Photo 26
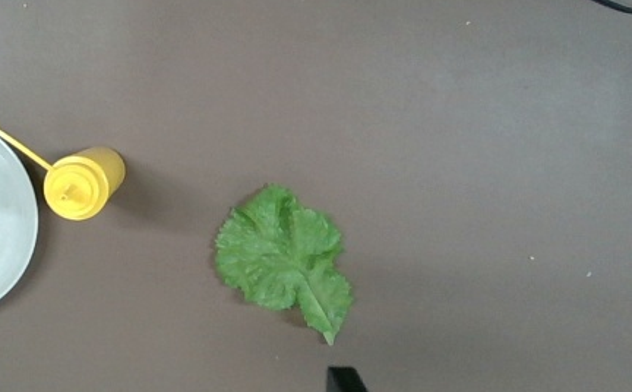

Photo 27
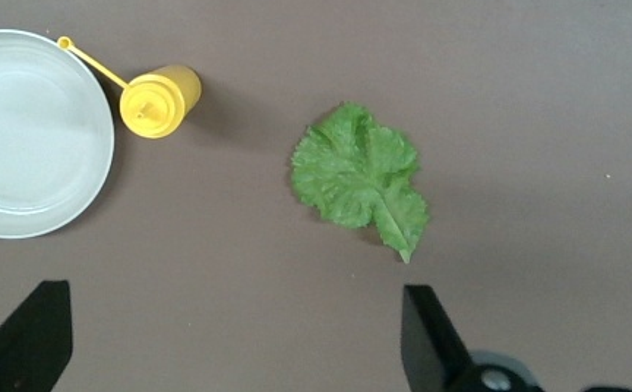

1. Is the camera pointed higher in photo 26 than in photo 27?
Yes
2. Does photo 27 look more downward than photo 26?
Yes
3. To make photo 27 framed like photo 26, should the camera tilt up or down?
Up
